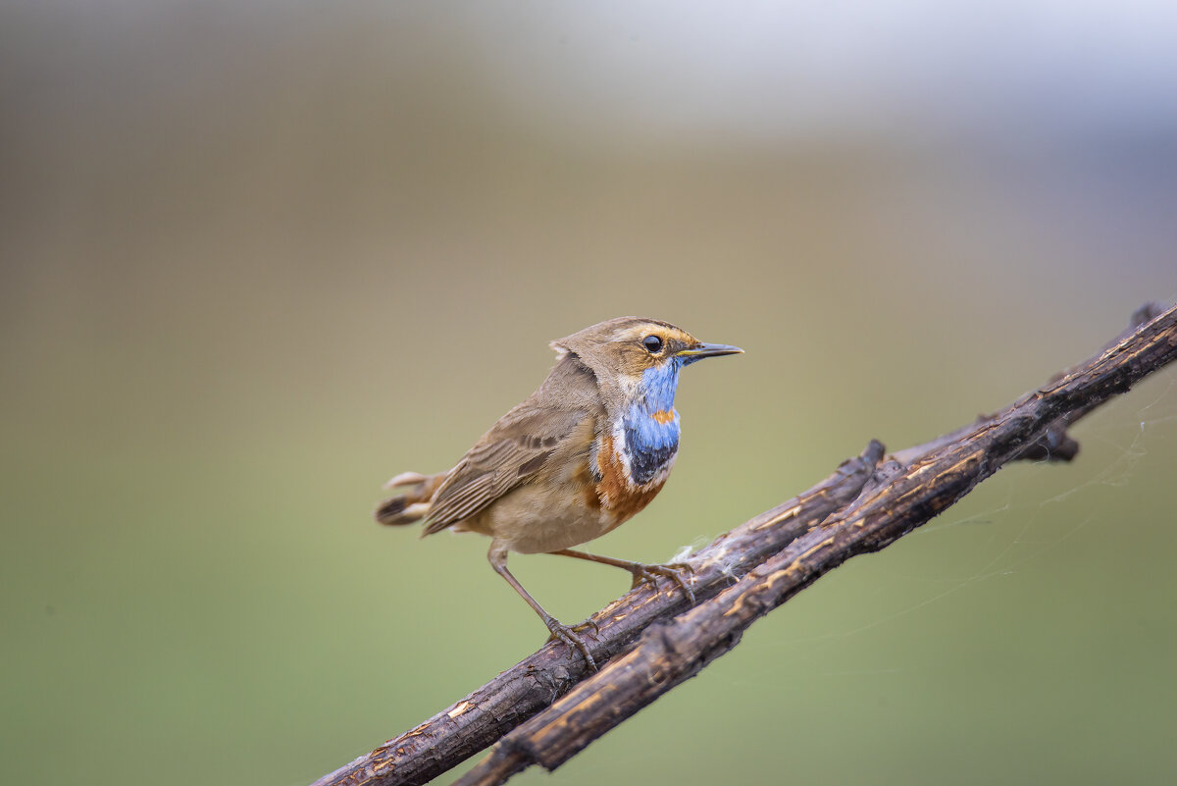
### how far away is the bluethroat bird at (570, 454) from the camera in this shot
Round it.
0.29 m.

